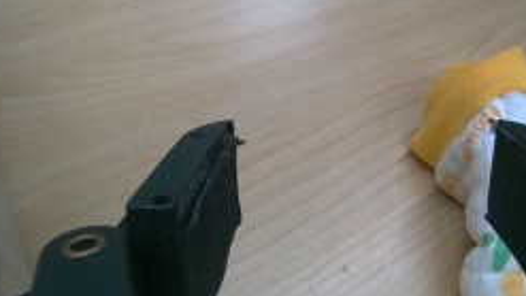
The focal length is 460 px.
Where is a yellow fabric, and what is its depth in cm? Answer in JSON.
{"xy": [471, 81], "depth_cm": 20.7}
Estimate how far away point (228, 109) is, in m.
0.244
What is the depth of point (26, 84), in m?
0.237
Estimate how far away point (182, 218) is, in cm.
7.1
